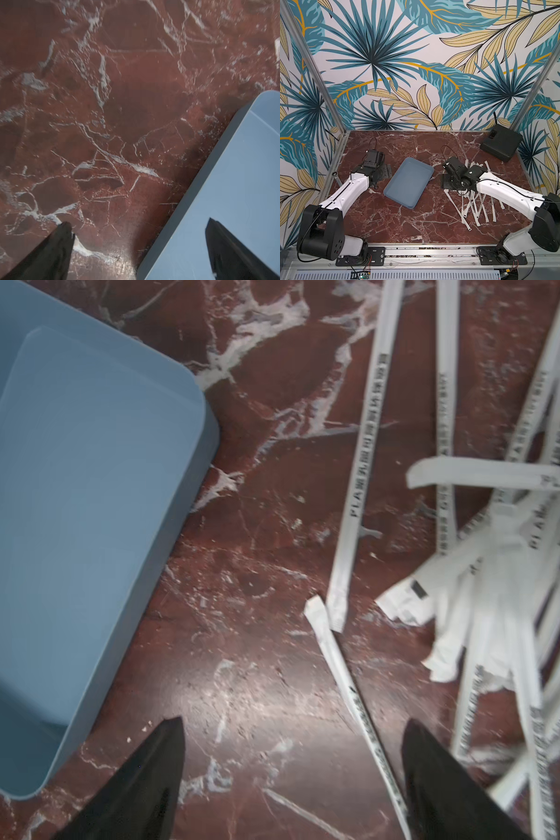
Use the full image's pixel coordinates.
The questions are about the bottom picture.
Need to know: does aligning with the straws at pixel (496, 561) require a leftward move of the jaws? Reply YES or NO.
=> NO
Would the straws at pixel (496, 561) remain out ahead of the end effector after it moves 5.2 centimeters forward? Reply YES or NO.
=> YES
